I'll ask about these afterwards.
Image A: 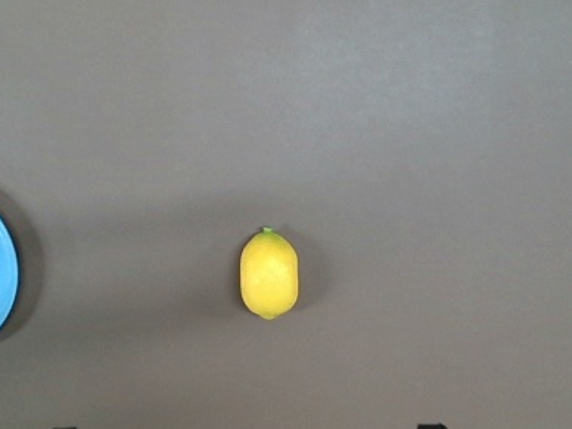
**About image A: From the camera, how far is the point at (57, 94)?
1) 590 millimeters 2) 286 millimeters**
1

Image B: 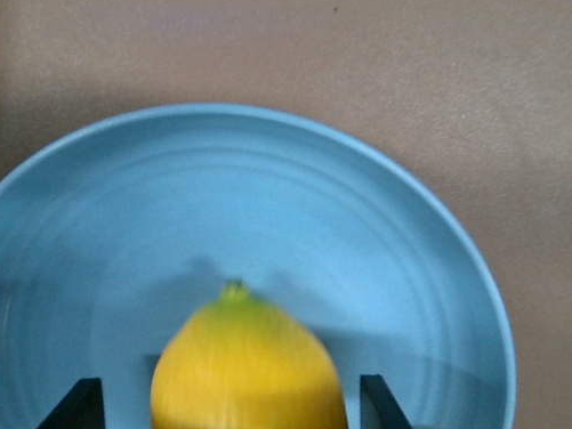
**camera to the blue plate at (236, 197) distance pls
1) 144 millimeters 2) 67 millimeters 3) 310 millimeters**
1

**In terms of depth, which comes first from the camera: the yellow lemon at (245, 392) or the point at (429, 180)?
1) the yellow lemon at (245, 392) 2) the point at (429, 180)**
1

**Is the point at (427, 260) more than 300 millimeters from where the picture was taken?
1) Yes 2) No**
2

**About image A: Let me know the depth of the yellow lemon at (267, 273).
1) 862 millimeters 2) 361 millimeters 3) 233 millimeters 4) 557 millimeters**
4

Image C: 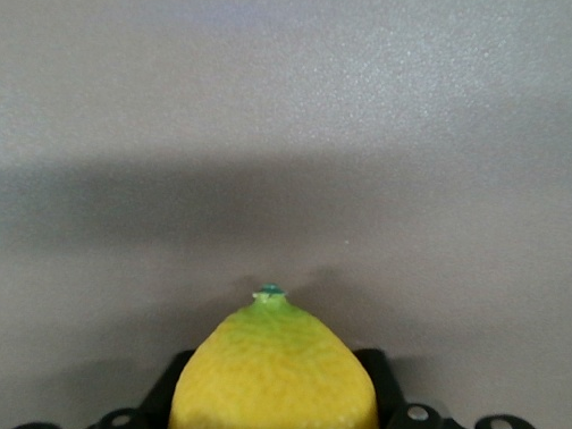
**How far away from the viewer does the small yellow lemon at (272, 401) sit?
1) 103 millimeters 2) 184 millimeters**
1

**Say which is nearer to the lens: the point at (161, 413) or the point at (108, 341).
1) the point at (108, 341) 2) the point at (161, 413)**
2

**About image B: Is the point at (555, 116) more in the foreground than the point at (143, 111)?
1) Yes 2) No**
2

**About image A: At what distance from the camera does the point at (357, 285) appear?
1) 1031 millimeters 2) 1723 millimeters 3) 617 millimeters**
3

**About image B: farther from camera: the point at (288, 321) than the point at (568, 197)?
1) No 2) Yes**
1

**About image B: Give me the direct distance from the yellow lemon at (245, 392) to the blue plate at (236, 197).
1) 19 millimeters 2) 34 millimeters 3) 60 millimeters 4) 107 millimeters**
3

